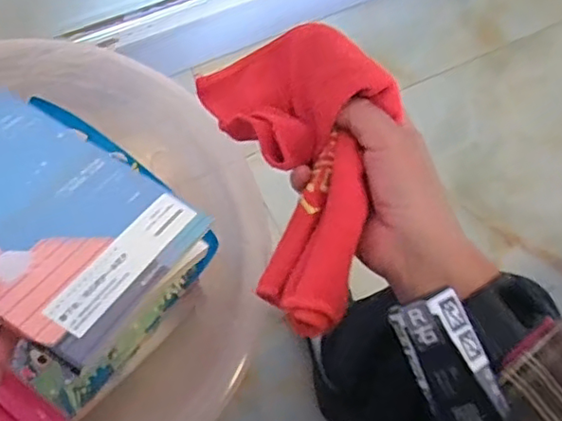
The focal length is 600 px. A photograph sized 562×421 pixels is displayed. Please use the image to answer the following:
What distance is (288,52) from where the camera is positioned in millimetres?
375

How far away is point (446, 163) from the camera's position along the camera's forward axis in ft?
3.203

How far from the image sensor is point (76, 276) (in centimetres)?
38.2

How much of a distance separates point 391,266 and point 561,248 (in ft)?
2.251

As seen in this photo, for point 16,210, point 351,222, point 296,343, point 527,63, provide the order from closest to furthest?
1. point 351,222
2. point 16,210
3. point 296,343
4. point 527,63

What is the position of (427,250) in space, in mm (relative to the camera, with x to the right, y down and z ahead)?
(78, 21, 317)

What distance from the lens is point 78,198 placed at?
0.422m

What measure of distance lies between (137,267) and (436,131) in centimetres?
71.3

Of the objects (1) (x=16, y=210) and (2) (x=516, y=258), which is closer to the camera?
(1) (x=16, y=210)

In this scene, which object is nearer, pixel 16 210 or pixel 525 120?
pixel 16 210

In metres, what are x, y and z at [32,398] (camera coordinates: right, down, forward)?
(-0.210, 0.159, 0.504)

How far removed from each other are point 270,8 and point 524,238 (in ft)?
1.818

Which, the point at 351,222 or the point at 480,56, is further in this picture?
the point at 480,56

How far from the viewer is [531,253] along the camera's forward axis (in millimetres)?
906

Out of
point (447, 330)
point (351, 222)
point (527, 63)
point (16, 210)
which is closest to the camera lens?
point (447, 330)

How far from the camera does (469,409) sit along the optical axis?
0.887ft

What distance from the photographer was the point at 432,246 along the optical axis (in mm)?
317

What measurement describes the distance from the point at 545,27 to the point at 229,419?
0.813m

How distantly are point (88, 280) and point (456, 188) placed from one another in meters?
0.717

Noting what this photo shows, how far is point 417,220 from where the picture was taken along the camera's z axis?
12.63 inches

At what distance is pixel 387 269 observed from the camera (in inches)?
13.04

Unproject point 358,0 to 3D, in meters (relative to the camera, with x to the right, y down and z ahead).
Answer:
(0.135, -0.366, 1.037)

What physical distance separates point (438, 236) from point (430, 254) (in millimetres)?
11
